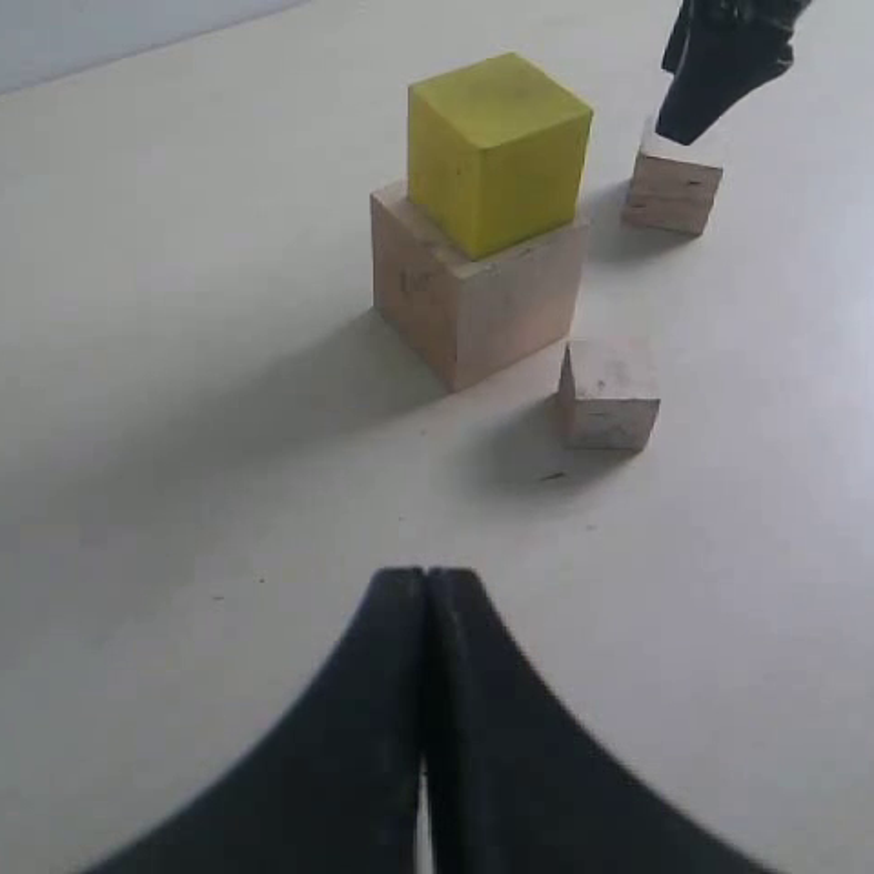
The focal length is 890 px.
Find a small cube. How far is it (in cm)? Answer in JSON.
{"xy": [607, 396], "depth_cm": 42.0}
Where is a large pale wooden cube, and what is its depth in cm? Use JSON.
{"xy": [474, 317], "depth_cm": 43.5}
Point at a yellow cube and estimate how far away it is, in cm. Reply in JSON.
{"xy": [497, 135], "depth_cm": 37.8}
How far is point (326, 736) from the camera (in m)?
0.077
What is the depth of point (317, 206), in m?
0.571
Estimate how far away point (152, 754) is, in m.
0.347
